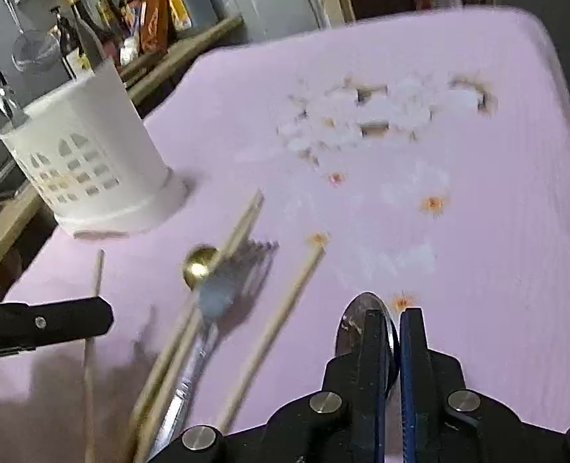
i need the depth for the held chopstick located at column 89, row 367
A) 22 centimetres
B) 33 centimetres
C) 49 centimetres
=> A) 22 centimetres
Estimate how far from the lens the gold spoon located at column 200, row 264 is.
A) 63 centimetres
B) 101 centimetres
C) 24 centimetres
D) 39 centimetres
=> C) 24 centimetres
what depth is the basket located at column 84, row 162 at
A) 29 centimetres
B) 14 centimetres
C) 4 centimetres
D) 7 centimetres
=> A) 29 centimetres
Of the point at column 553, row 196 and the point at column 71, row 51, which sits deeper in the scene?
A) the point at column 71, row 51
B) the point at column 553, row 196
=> A) the point at column 71, row 51
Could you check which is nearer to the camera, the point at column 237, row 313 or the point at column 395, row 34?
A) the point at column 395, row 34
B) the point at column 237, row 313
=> B) the point at column 237, row 313
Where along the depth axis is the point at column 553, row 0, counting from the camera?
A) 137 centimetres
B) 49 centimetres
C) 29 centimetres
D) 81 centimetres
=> D) 81 centimetres
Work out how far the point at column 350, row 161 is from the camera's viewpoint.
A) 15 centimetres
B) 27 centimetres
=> B) 27 centimetres
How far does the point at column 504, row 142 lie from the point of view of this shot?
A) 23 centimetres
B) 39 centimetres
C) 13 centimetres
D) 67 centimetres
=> A) 23 centimetres
